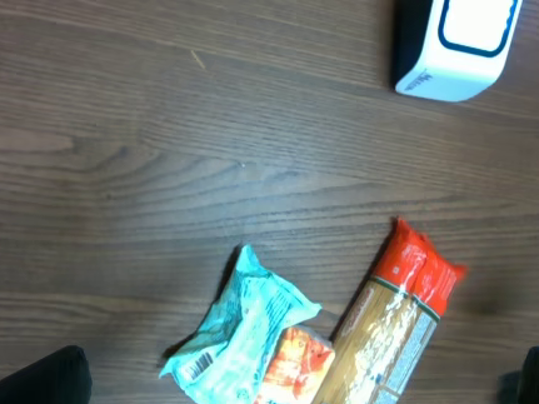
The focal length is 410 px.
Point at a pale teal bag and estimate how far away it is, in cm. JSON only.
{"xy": [216, 367], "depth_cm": 32.4}
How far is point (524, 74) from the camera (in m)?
0.457
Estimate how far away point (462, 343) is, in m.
0.432
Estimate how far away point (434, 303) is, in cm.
37.9
